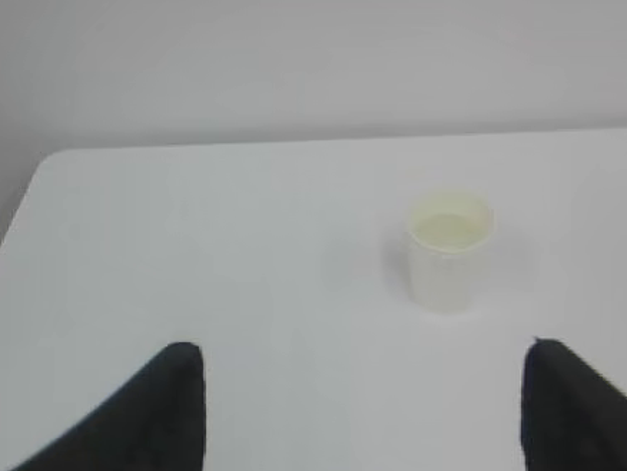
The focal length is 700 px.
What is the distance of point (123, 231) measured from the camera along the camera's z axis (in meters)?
0.634

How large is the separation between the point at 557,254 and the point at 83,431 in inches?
21.20

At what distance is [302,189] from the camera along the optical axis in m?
0.657

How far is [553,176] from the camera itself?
64.6 cm

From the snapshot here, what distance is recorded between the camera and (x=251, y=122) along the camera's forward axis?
713 millimetres

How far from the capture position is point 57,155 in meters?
0.716

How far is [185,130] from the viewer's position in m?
0.720

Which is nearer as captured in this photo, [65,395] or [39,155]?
[65,395]

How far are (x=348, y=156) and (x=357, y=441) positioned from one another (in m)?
0.301

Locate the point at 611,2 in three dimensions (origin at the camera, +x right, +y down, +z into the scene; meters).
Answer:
(0.273, -0.213, 0.627)

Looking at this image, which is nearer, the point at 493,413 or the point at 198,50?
the point at 493,413

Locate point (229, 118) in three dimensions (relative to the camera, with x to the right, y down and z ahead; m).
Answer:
(-0.084, -0.118, 0.710)

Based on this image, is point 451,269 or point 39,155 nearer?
point 451,269

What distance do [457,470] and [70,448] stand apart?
0.410m

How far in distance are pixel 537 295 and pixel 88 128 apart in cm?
46.0

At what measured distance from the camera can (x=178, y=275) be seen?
59.2 cm

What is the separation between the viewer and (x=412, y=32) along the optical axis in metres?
0.648

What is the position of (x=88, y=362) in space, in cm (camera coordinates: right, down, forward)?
(-16.6, 9.4, 53.7)

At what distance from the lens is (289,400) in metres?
0.503

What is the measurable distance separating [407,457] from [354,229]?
212mm

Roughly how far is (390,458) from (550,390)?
1.265 ft
